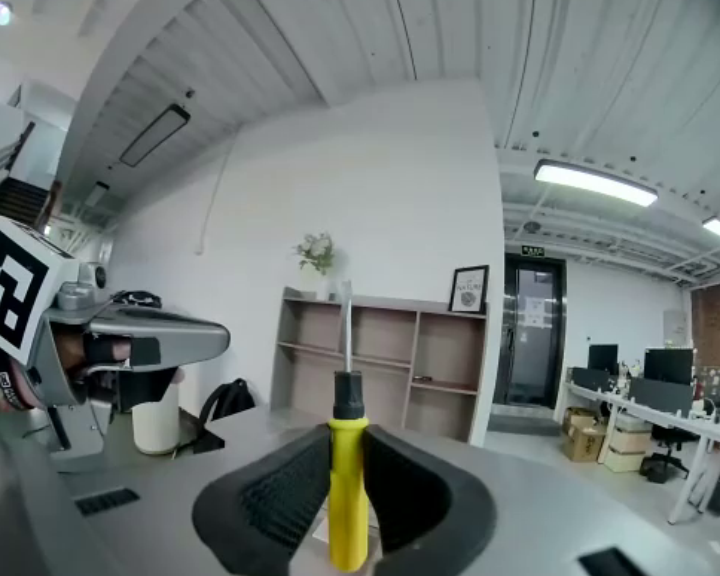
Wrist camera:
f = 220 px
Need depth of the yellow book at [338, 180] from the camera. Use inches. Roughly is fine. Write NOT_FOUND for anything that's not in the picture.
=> NOT_FOUND
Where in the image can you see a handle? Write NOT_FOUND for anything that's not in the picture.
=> [347, 503]
